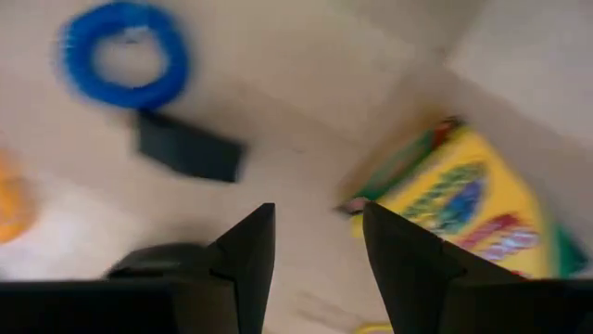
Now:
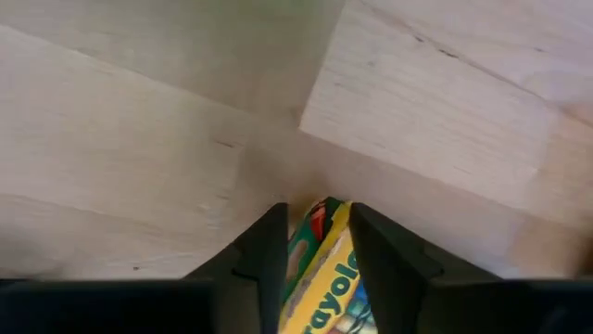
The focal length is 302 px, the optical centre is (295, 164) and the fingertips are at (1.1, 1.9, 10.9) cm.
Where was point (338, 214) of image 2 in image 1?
[456, 134]
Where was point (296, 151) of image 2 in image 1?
[439, 83]
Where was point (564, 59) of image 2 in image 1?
out of view
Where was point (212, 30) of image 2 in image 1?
out of view
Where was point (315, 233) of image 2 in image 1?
[433, 142]
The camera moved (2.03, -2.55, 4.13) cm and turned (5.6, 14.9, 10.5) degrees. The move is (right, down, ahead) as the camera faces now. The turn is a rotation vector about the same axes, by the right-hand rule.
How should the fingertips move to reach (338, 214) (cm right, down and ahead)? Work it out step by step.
In image 1: (456, 134)
Lens distortion: small
Without the rotation = (456, 134) rotated by (-5.6, -14.9, -10.5) degrees = (361, 146)
Shift in y = 146 - 214 = -68 px
Pixels from centre = 146 - 164 = -18 px
Depth = (focal length * move down - pixels from centre * move ahead) / shift = (302 * (-2.55) - (-18) * 4.13) / (-68) = (-770.1 - (-74.34)) / (-68) = -695.76 / (-68) = 10.2 cm
Right of the camera = (x - centre x) * depth / focal length = (338 - 295) * 10.2 / 302 = 1.5 cm
Down from the camera = (y - centre y) * depth / focal length = (214 - 164) * 10.2 / 302 = 1.7 cm
Offset = (right, down, depth) - fingertips = (1.5, 1.7, 10.2) - (1.1, 1.9, 10.9) = (0.4, -0.2, -0.7) cm
Is that point where the fingertips would close? yes
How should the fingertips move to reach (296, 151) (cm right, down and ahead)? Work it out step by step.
In image 1: (439, 83)
Lens distortion: small
Without the rotation = (439, 83) rotated by (-5.6, -14.9, -10.5) degrees = (337, 103)
Shift in y = 103 - 151 = -48 px
Pixels from centre = 103 - 164 = -61 px
Depth = (focal length * move down - pixels from centre * move ahead) / shift = (302 * (-2.55) - (-61) * 4.13) / (-48) = (-770.1 - (-251.93)) / (-48) = -518.17 / (-48) = 10.8 cm
Right of the camera = (x - centre x) * depth / focal length = (296 - 295) * 10.8 / 302 = 0.0 cm
Down from the camera = (y - centre y) * depth / focal length = (151 - 164) * 10.8 / 302 = -0.5 cm
Offset = (right, down, depth) - fingertips = (0.0, -0.5, 10.8) - (1.1, 1.9, 10.9) = (-1.1, -2.4, -0.1) cm
Is that point where the fingertips would close? no
